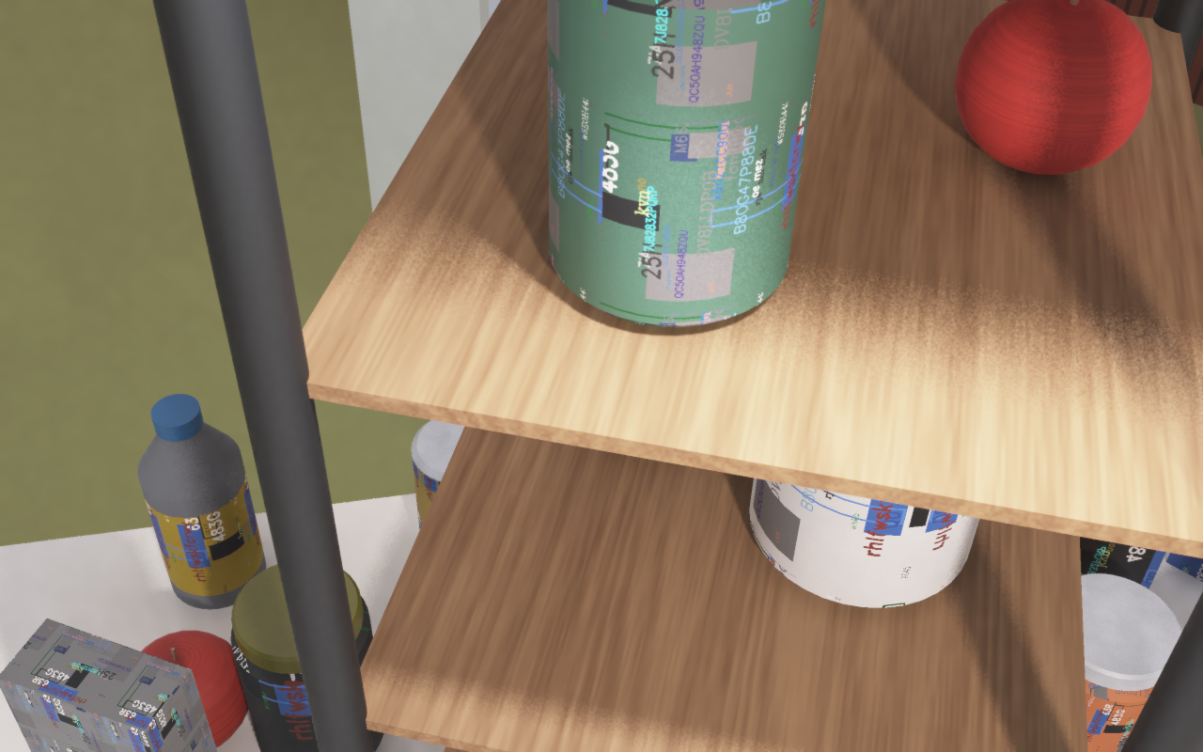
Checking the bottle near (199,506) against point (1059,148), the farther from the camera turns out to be the bottle near (199,506).
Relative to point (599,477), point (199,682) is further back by 23.9 centimetres.
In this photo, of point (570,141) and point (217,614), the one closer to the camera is point (570,141).
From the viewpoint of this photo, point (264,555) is 97.3 centimetres away.
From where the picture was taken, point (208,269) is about 267.0 centimetres away.
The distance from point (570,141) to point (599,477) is 23.8 centimetres.
